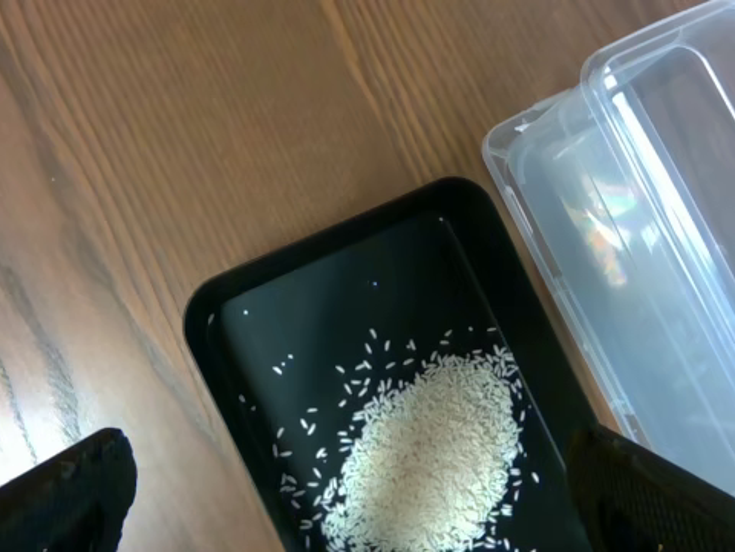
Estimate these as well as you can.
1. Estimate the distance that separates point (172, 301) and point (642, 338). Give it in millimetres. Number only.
279
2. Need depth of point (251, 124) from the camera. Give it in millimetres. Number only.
301
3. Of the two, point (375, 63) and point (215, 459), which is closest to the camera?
point (215, 459)
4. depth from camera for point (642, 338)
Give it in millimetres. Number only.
307
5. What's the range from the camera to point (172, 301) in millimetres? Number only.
274
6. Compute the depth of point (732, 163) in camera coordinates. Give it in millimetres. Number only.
332
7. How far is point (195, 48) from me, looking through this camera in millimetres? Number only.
298
